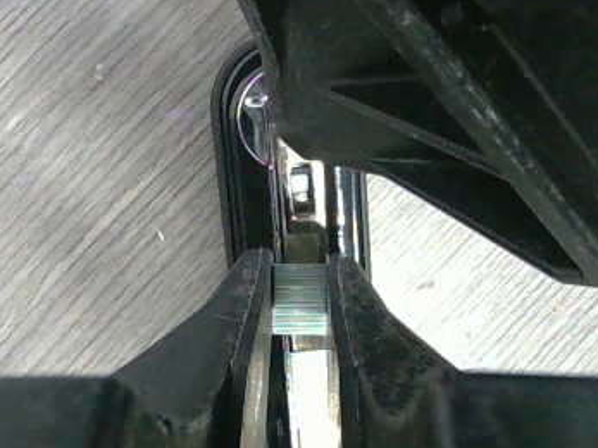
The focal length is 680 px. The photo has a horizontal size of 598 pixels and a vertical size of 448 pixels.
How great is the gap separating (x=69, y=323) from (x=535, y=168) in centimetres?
15.4

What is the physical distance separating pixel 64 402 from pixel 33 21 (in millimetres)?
168

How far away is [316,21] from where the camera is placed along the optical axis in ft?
0.311

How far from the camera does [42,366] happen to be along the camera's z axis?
0.192 meters

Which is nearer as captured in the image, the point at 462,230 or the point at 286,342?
the point at 286,342

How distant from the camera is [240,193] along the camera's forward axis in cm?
18.5

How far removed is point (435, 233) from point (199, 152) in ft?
0.238

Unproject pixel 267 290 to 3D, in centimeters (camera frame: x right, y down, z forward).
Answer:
(-0.6, 1.3, 13.1)

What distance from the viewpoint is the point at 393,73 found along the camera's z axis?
0.096 m

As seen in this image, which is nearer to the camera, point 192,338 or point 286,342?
point 192,338

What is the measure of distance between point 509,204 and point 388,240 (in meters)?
0.098

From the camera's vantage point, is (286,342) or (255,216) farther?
(255,216)

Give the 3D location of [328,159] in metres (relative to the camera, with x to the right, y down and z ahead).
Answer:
(0.006, -0.013, 0.140)

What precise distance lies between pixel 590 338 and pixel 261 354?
0.138 m

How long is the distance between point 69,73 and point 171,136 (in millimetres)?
32

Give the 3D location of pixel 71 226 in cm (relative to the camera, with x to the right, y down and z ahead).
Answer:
(-6.3, 0.1, 18.7)

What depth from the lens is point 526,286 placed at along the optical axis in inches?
8.05

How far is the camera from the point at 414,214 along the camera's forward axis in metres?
0.198

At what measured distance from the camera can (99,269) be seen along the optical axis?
0.190 meters

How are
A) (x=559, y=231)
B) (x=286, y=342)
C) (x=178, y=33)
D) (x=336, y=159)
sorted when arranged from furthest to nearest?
(x=178, y=33) → (x=286, y=342) → (x=336, y=159) → (x=559, y=231)

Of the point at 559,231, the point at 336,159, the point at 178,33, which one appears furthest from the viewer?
the point at 178,33

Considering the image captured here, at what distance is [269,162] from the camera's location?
165 mm

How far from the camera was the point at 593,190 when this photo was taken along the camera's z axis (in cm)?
7.0
